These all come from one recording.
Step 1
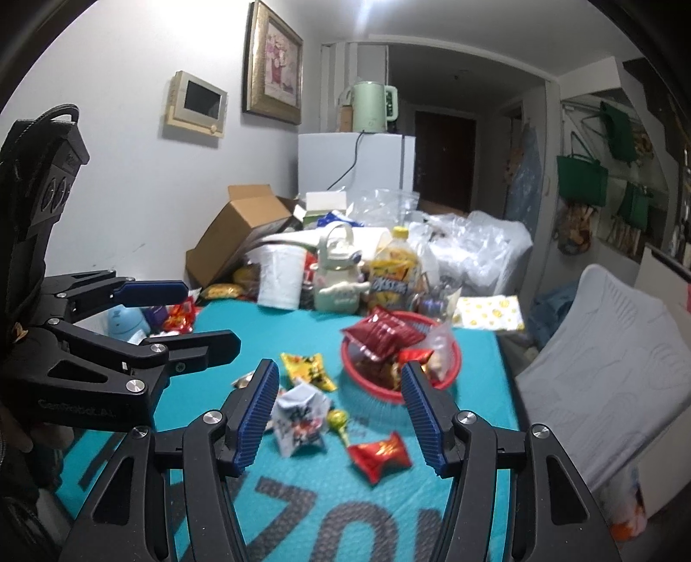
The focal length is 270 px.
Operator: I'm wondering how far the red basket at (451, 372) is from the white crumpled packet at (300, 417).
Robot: 21 cm.
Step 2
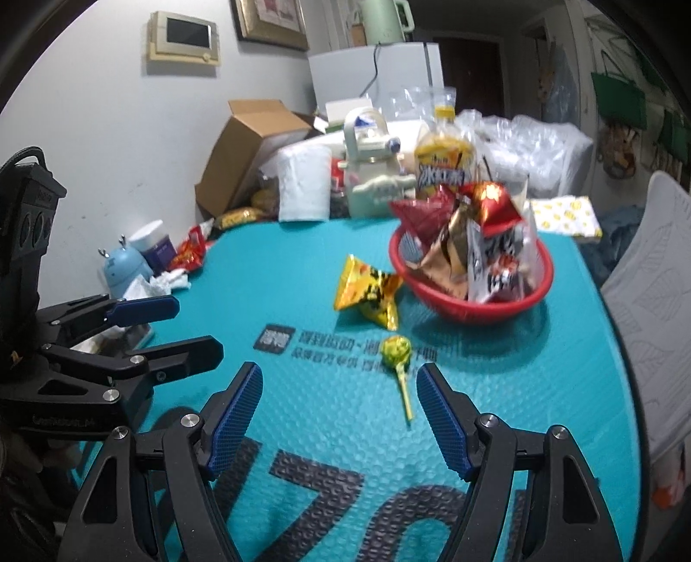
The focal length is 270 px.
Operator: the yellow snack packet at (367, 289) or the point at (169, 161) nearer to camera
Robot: The yellow snack packet at (367, 289).
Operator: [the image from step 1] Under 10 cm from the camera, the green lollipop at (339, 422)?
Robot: No.
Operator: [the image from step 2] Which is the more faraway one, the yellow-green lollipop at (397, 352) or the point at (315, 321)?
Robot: The point at (315, 321).
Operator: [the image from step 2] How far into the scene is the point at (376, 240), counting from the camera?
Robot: 37 cm.
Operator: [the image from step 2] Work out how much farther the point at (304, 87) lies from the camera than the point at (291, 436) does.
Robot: 72 cm.
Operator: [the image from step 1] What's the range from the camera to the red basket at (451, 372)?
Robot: 34 cm.
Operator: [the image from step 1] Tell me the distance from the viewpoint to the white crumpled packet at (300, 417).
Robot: 29 cm.
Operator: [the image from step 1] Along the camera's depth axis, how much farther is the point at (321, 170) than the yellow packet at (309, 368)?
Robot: 68 cm.
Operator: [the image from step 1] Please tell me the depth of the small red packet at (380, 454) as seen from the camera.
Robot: 25 cm.
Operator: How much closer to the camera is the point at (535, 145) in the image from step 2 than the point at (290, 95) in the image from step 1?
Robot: 48 cm.
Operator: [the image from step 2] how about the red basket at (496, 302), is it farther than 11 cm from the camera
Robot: Yes.
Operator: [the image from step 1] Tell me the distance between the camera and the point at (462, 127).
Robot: 294 cm.
